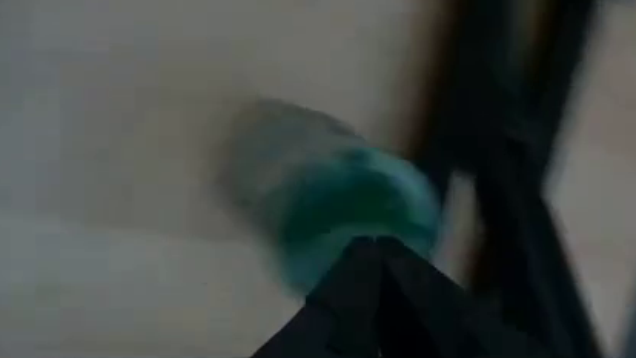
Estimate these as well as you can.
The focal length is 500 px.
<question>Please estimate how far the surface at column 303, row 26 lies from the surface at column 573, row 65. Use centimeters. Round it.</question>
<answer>13 centimeters</answer>
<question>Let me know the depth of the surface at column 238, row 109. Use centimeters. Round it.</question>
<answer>22 centimeters</answer>
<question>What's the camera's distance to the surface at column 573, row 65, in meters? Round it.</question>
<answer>0.24 meters</answer>
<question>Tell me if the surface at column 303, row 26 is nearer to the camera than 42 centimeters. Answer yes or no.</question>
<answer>yes</answer>
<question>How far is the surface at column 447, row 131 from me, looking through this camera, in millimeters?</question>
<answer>224 millimeters</answer>
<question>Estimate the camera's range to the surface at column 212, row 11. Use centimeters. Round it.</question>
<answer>20 centimeters</answer>
